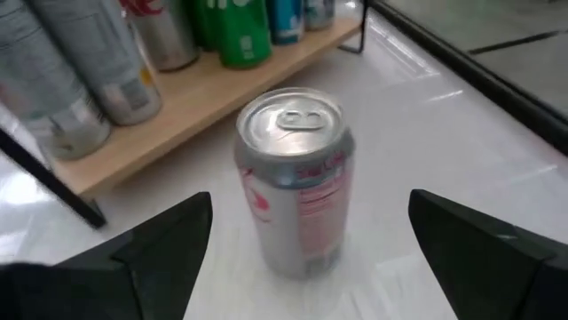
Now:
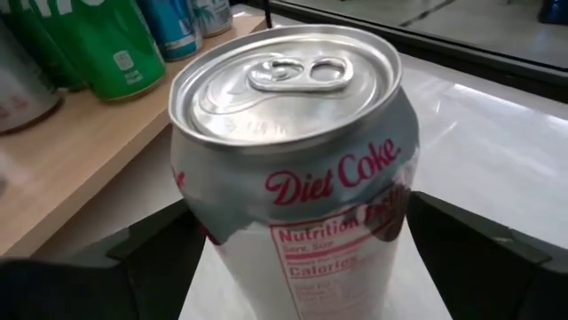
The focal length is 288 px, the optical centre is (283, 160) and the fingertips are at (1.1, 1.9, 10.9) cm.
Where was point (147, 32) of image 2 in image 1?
[267, 25]
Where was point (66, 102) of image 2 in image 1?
[201, 57]
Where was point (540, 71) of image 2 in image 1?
out of view
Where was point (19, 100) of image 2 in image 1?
[175, 50]
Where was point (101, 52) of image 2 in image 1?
[234, 35]
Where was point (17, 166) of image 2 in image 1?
[167, 97]
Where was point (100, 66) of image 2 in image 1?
[231, 43]
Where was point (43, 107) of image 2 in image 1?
[187, 58]
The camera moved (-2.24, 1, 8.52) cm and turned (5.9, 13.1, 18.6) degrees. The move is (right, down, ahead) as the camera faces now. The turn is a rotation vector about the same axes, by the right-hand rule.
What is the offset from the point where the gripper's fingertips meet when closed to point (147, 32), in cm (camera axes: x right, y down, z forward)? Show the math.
In image 1: (267, 25)
Lens distortion: small
Without the rotation = (267, 25) rotated by (-5.9, -13.1, -18.6) degrees = (163, 76)
Shift in y = 76 − 32 = 44 px
Pixels from centre = 76 − 160 = -84 px
Depth = (focal length × move down − pixels from centre × move ahead) ÷ shift = (288 × 1 − (-84) × 8.52) ÷ 44 = (288 − (-715.68)) ÷ 44 = 1003.68 ÷ 44 = 22.8 cm
Right of the camera = (x − centre x) × depth ÷ focal length = (147 − 283) × 22.8 ÷ 288 = -10.8 cm
Down from the camera = (y − centre y) × depth ÷ focal length = (32 − 160) × 22.8 ÷ 288 = -10.1 cm
Offset = (right, down, depth) − fingertips = (-10.8, -10.1, 22.8) − (1.1, 1.9, 10.9) = (-11.9, -12.0, 11.9) cm
Is that point where the fingertips would close? no
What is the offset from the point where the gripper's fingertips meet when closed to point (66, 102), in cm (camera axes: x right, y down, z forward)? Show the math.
In image 1: (201, 57)
Lens distortion: small, but the point shifts too little to triangulate reliably
Estimated depth ≈ 25.8 cm
Right of the camera ≈ -19.7 cm
Down from the camera ≈ -5.2 cm
Offset = (right, down, depth) − fingertips = (-19.7, -5.2, 25.8) − (1.1, 1.9, 10.9) = (-20.8, -7.1, 14.9) cm
Is that point where the fingertips would close? no
